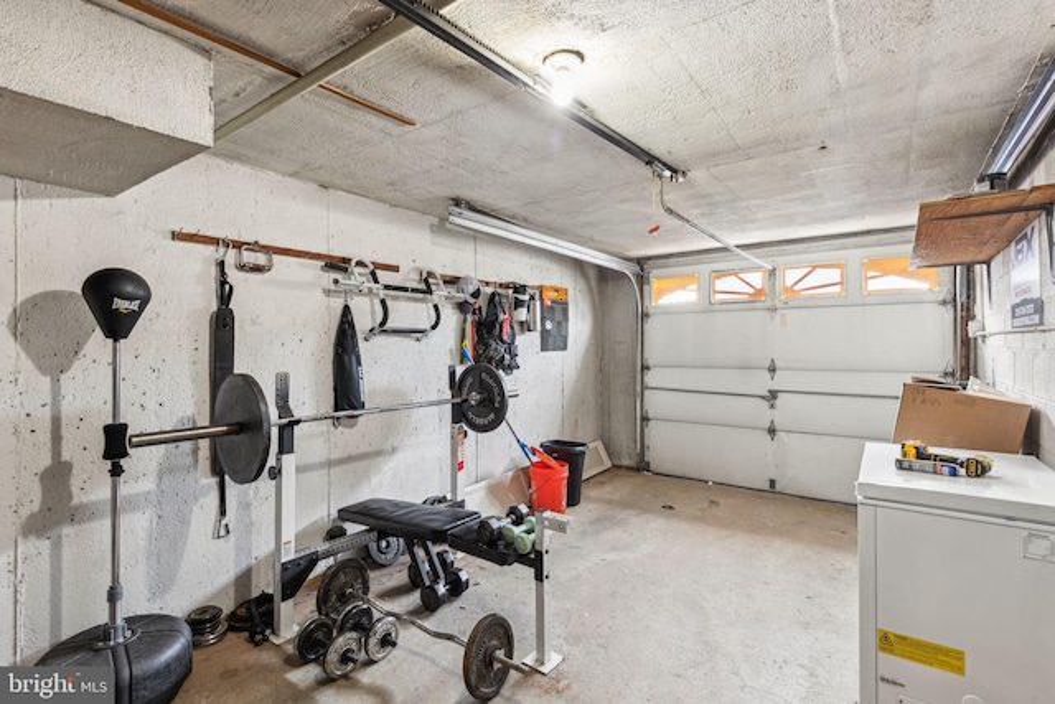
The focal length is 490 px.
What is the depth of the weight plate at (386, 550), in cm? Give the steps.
Edge pixels: (365, 551), (403, 551)
Actual size: about 24.9 cm
Size in the image = 403 - 365 = 38 px
Depth = focal length * actual size / size in the image = 490 * 24.9 / 38 = 321.1 cm
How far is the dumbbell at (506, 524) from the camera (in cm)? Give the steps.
Edge pixels: (476, 528), (534, 528)
Actual size: about 26.8 cm
Size in the image = 534 - 476 = 58 px
Depth = focal length * actual size / size in the image = 490 * 26.8 / 58 = 226.4 cm
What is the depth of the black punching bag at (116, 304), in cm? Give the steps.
Edge pixels: (116, 267), (116, 341)
Actual size: about 28.5 cm
Size in the image = 341 - 267 = 74 px
Depth = focal length * actual size / size in the image = 490 * 28.5 / 74 = 188.7 cm
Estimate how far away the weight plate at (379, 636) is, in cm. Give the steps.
Edge pixels: (394, 617), (370, 660)
Actual size: about 22.4 cm
Size in the image = sqrt((394 - 370)^2 + (660 - 617)^2) = 49 px
Depth = focal length * actual size / size in the image = 490 * 22.4 / 49 = 224.0 cm
